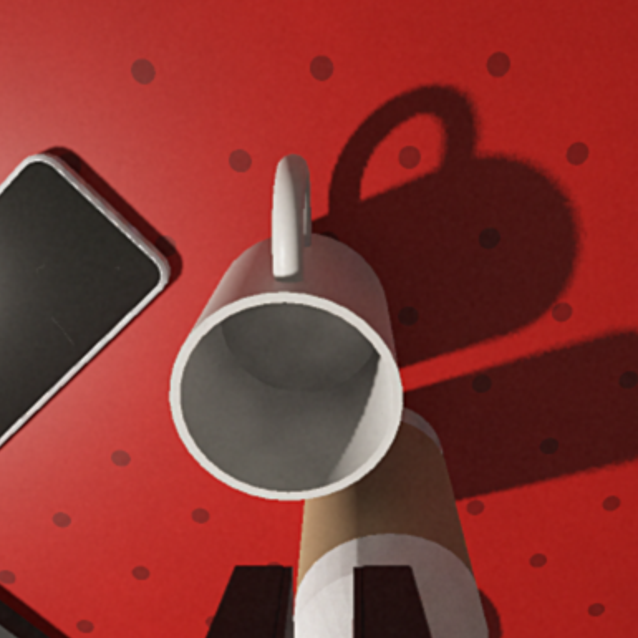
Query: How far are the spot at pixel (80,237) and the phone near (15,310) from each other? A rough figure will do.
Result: Approximately 4 cm.
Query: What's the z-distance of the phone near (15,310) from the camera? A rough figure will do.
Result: Approximately 29 cm.
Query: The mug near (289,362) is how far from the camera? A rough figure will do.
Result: Approximately 30 cm.
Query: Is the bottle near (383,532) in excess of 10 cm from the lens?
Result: Yes.
